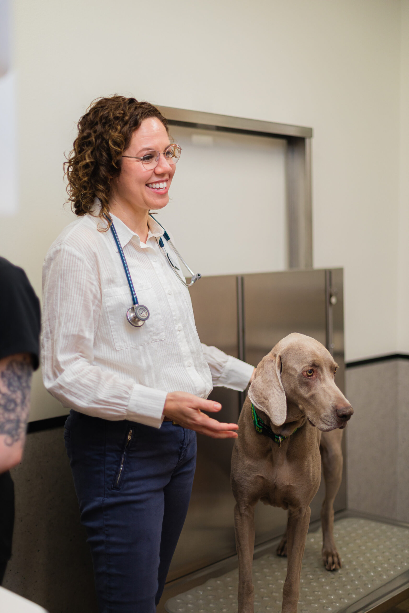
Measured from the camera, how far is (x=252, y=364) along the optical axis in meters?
2.49

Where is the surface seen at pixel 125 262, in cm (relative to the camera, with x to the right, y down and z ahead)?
(-21, -12, 147)

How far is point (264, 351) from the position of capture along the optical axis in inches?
99.3

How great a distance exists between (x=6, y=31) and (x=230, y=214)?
1247mm

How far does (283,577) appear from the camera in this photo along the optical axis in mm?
2225

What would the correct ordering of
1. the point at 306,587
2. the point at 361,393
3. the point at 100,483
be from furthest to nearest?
1. the point at 361,393
2. the point at 306,587
3. the point at 100,483

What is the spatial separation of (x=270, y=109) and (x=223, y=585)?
2.20m

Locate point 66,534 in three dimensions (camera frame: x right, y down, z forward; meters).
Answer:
(-0.53, 0.88, 2.08)

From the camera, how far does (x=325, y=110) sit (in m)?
2.99

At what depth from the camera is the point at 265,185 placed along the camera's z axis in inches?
111

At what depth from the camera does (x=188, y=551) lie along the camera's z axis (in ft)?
7.48

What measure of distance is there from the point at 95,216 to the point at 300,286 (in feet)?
4.65

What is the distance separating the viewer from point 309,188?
2.85m

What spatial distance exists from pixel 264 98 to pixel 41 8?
1.18 m

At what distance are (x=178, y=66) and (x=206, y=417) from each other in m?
1.64

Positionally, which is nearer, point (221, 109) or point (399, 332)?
point (221, 109)

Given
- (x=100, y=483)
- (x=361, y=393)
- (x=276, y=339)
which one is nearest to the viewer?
(x=100, y=483)

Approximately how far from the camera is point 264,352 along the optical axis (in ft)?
8.30

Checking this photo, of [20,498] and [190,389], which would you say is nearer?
[190,389]

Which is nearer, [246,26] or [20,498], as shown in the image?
[20,498]

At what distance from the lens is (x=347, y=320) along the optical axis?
3.23 meters

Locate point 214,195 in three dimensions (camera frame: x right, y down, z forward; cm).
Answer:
(5, -53, 257)

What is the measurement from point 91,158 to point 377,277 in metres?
2.34
